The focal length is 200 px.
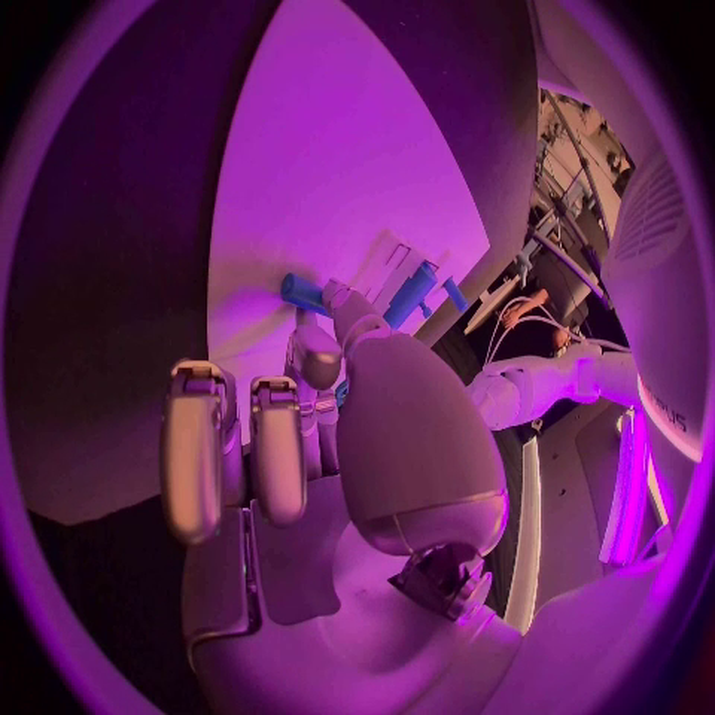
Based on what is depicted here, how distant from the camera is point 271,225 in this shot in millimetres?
85

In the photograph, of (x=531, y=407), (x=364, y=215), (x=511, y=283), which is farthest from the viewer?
(x=511, y=283)

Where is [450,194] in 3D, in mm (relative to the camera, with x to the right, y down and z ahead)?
(82, -109, 134)

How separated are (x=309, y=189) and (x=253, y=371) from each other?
130 millimetres

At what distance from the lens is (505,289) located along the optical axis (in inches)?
49.95

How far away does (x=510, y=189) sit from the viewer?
178 mm

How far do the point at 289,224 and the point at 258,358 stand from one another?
97mm

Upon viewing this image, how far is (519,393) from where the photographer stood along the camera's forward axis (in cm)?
30.6

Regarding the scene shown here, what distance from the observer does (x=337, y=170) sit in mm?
81

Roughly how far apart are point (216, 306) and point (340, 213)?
0.268ft

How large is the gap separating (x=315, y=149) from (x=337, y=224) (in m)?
0.040

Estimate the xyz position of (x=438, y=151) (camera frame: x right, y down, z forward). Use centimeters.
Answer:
(5.6, -10.8, 9.7)

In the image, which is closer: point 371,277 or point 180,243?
point 180,243

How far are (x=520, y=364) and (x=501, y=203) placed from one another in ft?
0.891

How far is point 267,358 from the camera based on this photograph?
16.2cm

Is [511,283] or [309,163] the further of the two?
[511,283]

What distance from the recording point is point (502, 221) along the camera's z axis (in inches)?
9.42

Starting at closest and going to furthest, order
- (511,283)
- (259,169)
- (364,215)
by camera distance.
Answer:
(259,169), (364,215), (511,283)

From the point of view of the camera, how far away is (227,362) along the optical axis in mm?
134

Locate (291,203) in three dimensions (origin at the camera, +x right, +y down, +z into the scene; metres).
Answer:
(-0.029, -0.059, 0.082)

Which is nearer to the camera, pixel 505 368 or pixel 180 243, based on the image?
pixel 180 243

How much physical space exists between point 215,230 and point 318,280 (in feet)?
0.242

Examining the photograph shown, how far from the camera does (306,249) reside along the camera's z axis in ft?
0.353
